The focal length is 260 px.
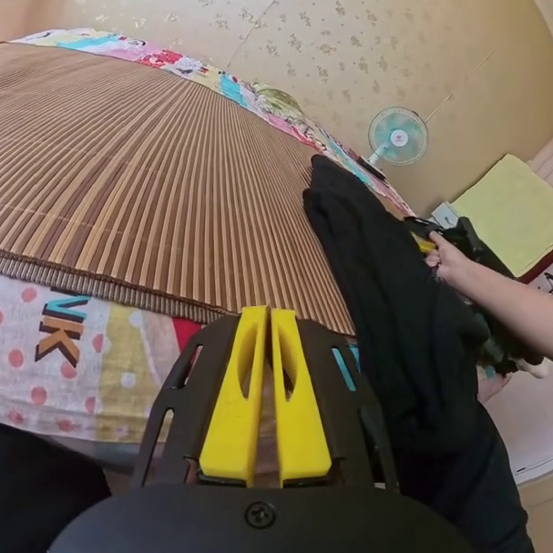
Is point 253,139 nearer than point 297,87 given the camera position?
Yes

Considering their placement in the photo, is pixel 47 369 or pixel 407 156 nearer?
pixel 47 369

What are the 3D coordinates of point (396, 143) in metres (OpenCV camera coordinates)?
(0.871, -0.999, 1.664)

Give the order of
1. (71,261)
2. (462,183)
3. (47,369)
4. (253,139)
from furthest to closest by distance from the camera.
(462,183)
(253,139)
(71,261)
(47,369)

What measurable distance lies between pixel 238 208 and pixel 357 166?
4.916ft

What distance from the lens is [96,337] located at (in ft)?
0.496

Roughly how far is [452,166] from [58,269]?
2.908m

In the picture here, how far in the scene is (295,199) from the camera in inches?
20.74

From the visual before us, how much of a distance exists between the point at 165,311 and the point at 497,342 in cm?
90.8

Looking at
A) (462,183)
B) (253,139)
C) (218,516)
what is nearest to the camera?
(218,516)

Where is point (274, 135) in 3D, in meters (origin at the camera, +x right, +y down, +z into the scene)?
(-0.005, -0.513, 0.869)

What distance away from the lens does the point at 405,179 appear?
218.8 centimetres

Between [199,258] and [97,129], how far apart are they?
0.979 feet

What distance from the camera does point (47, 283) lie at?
5.65 inches

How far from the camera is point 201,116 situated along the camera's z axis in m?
0.593

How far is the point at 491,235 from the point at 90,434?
115.08 inches

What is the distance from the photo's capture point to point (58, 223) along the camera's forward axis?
177 mm

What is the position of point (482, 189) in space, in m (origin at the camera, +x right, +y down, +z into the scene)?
(2.076, -0.957, 2.076)

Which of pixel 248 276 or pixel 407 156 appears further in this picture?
pixel 407 156

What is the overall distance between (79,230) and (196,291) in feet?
0.398

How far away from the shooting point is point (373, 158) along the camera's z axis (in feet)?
6.041

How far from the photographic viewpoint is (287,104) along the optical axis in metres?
1.466

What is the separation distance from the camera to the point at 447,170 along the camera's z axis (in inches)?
83.24
